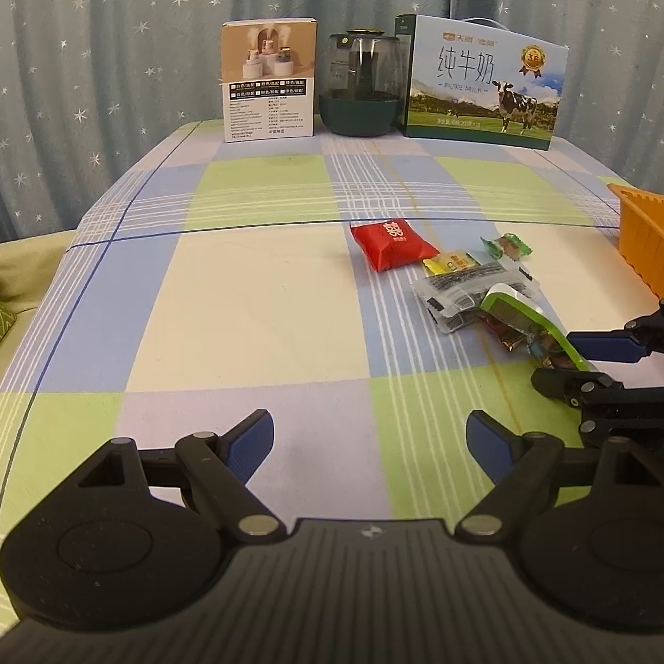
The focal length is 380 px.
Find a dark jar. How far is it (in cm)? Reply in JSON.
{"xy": [362, 84], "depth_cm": 47.6}
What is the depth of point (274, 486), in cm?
16.4
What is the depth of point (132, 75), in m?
0.543
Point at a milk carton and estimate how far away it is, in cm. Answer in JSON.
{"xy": [482, 82], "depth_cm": 49.5}
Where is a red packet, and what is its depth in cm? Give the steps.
Pixel: (394, 244)
Edge pixels: (389, 219), (400, 266)
Apparent size = √((400 - 389)² + (266 - 219)²) = 48 px
Real size ≈ 3.7 cm
Depth = focal length · real size / apparent size = 380 · 3.7 / 48 = 29.3 cm
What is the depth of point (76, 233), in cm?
30.8
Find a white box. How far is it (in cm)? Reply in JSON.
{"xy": [267, 79], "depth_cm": 44.5}
